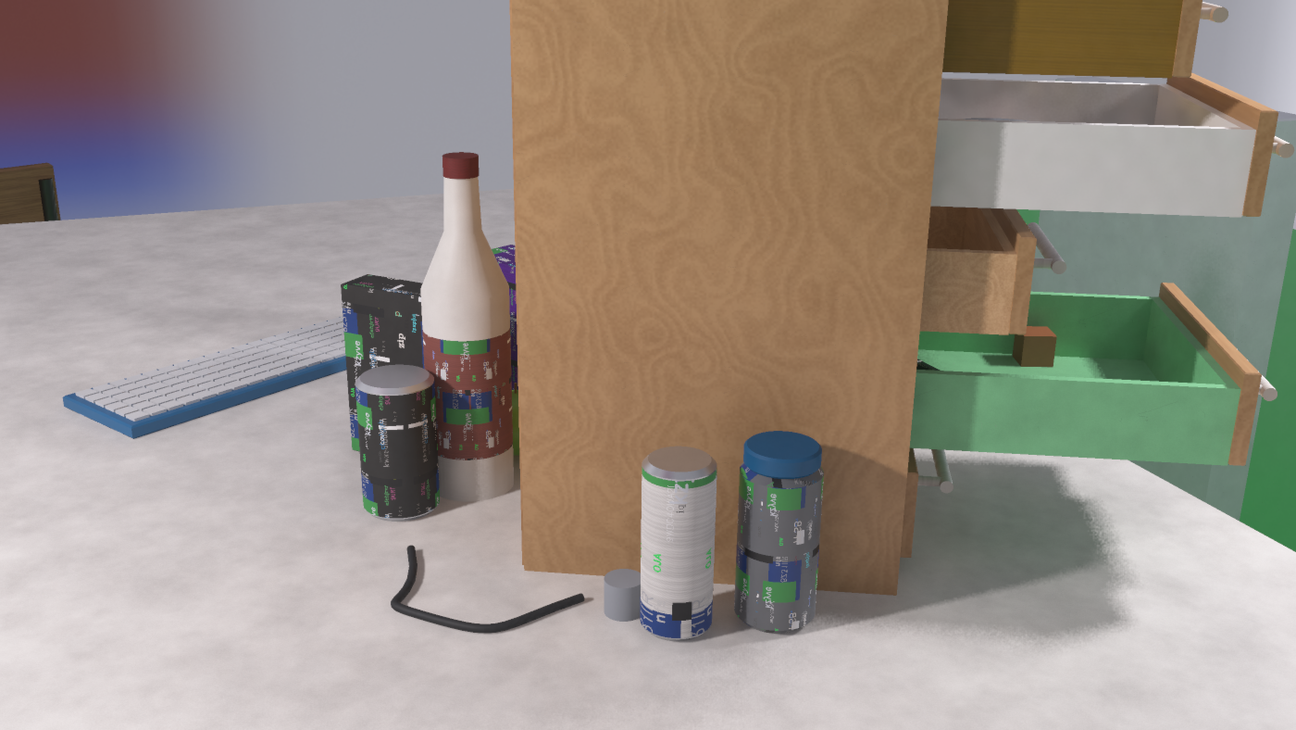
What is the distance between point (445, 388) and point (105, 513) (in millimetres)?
313

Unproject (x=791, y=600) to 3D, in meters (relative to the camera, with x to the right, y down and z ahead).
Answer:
(0.103, 0.170, 0.942)

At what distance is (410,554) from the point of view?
3.446 ft

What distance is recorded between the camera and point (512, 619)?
3.143 ft

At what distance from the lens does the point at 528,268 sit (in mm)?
956

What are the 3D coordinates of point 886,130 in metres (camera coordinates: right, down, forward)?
(0.163, -0.161, 0.893)

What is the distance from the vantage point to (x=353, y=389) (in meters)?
1.24

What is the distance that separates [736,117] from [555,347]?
0.712 ft

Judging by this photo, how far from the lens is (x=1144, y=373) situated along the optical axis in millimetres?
1155

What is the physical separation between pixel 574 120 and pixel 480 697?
40.0 cm

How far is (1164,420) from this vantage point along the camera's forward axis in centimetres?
96.9

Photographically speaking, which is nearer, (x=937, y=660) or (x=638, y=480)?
(x=937, y=660)

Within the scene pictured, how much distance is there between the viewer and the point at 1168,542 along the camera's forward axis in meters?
1.10

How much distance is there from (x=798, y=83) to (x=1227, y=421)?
407 millimetres

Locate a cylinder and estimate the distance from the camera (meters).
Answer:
(622, 595), 0.962 meters

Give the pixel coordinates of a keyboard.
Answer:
(214, 381)

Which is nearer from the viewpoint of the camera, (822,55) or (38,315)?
(822,55)

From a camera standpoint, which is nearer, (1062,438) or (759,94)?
(759,94)

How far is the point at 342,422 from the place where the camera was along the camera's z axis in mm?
1326
